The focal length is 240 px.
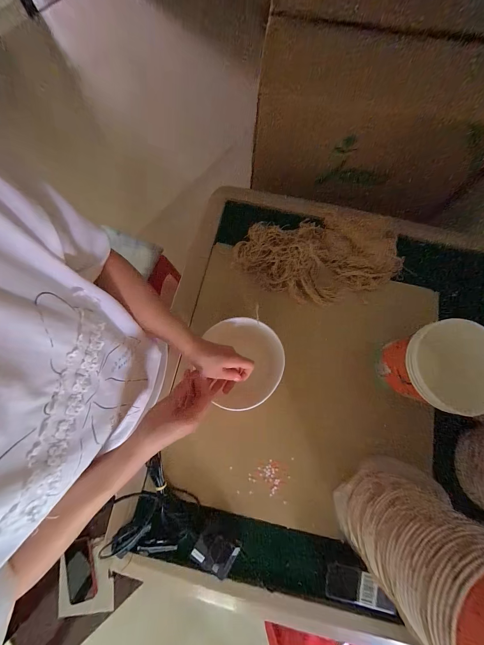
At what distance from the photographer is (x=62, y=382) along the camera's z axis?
0.234 meters

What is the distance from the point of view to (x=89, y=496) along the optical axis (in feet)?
0.938

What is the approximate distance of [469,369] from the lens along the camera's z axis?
1.348 feet

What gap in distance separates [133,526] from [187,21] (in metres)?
0.791

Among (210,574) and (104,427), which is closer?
(104,427)

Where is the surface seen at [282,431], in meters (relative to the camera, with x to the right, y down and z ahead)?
(0.093, 0.253, 0.552)

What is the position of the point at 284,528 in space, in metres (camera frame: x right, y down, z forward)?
(0.089, 0.428, 0.494)

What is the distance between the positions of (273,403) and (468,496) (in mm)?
435

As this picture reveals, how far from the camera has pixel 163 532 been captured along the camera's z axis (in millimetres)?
464

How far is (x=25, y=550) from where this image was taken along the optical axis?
0.844 ft

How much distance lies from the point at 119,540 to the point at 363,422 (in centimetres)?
53.8

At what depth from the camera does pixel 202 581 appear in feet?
1.517

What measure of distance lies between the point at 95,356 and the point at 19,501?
13.2 cm

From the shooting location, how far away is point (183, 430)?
12.86 inches

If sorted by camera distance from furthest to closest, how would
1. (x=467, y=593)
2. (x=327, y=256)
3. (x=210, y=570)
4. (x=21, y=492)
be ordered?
(x=327, y=256) → (x=210, y=570) → (x=467, y=593) → (x=21, y=492)

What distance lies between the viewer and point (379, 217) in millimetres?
644

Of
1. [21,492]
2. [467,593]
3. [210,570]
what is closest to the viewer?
[21,492]

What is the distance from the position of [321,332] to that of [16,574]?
60.1 cm

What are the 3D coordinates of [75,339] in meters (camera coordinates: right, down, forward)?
(-0.165, 0.017, 0.237)

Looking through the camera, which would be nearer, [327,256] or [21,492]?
[21,492]

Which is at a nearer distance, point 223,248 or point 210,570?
point 210,570

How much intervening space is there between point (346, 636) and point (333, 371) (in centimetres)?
50.5

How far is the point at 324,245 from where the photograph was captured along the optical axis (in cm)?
59.8
